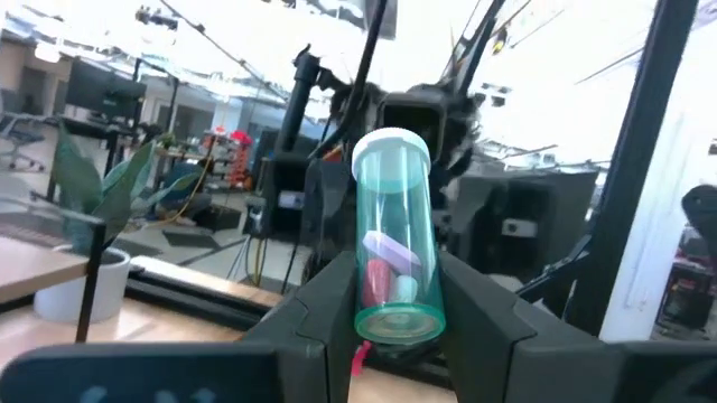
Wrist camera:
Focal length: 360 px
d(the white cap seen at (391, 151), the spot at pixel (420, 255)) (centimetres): 3.9
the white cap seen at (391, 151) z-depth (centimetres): 12.0
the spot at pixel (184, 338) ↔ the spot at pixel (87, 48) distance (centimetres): 544.1
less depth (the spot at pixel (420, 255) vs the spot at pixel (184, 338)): spot at pixel (420, 255)
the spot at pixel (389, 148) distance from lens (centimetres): 12.1
